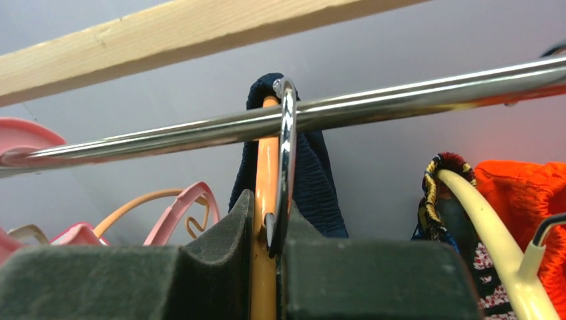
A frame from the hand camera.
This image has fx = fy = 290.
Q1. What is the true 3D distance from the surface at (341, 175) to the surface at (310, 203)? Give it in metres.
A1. 0.205 m.

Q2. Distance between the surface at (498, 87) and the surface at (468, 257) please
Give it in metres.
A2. 0.159 m.

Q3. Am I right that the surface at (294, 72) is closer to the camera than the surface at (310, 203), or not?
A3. No.

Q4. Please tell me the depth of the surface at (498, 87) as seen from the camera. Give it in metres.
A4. 0.075 m.

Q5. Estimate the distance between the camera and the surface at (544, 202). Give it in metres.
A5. 0.174 m.

